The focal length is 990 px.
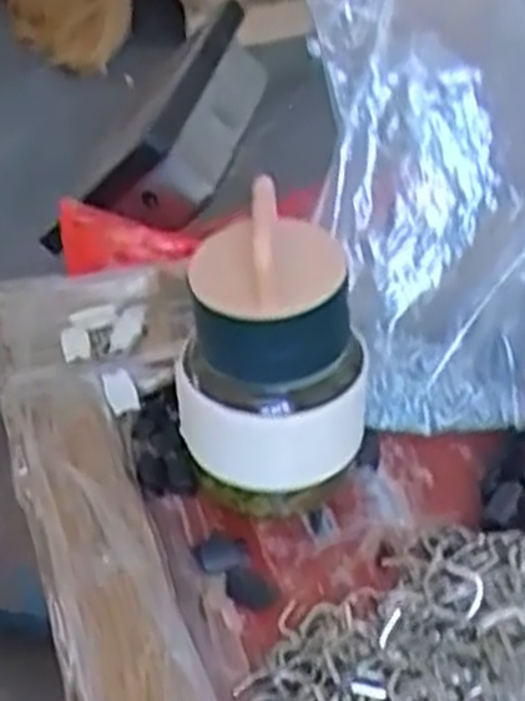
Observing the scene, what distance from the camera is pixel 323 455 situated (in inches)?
15.82

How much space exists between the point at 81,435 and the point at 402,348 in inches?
6.27

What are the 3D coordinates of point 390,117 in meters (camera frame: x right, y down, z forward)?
(0.057, -0.101, 0.455)

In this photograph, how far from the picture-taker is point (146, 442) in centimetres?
46.7

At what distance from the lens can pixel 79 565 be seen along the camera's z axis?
1.280 feet

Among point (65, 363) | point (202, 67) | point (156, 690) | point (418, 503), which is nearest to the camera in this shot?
point (156, 690)

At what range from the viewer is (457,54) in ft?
1.540

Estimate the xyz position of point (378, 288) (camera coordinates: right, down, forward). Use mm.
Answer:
(55, -29, 481)

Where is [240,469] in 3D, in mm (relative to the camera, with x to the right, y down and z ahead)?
(-9, 48, 398)

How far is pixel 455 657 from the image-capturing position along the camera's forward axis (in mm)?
326

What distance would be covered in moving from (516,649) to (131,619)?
0.142 m

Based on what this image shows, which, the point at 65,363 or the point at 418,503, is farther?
the point at 65,363

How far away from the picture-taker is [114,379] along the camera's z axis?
48.9 centimetres

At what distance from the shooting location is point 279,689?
35.1cm

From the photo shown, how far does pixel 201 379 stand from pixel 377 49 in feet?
0.560

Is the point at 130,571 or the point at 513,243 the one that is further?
the point at 513,243

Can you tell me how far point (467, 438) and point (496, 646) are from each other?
16.0 cm

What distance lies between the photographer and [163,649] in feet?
1.171

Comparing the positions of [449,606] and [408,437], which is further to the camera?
[408,437]

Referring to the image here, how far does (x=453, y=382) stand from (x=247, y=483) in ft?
0.411

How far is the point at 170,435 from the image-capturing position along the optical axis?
46.9cm

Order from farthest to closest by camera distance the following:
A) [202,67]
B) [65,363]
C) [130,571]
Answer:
[202,67] → [65,363] → [130,571]

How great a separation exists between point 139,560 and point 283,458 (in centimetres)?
7.2
